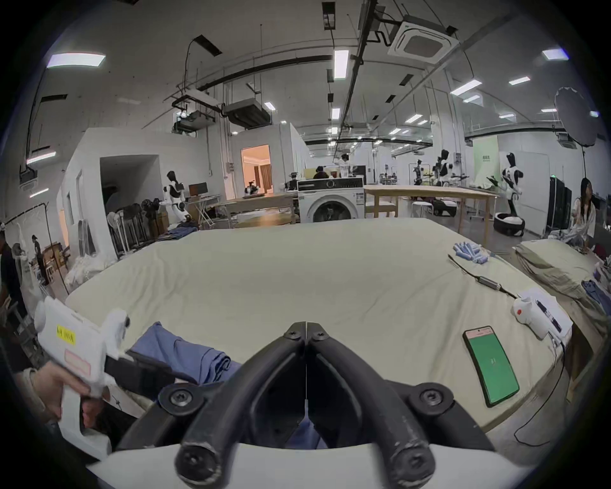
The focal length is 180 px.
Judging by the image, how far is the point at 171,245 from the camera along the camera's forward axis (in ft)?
3.147

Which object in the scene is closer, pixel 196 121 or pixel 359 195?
pixel 359 195

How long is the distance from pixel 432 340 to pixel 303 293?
307 millimetres

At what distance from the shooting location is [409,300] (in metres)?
0.355

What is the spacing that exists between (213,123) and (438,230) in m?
6.903

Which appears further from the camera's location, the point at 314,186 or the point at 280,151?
the point at 280,151

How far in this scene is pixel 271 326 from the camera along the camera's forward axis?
332 mm

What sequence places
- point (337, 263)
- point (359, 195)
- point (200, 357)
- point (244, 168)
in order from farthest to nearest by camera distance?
1. point (244, 168)
2. point (359, 195)
3. point (337, 263)
4. point (200, 357)

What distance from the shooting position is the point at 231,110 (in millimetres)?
4112

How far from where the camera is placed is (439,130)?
13.913 ft

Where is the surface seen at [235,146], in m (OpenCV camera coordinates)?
(-2.638, -3.699, 5.859)

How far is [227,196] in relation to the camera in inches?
232.21

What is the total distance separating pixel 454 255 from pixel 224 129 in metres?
7.200

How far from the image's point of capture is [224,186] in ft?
18.675

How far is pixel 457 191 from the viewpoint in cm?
135.5

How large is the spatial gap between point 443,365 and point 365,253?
47.6 centimetres

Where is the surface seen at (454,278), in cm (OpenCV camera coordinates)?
(42.3, 9.5, 39.4)

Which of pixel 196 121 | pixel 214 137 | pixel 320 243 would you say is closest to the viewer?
pixel 320 243

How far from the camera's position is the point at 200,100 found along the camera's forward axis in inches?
119.06

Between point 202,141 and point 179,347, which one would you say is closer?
point 179,347

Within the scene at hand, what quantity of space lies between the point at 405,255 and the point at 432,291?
0.228 m

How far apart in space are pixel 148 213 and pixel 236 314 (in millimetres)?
5085

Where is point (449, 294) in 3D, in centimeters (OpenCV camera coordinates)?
(35.1, 12.1, 33.9)
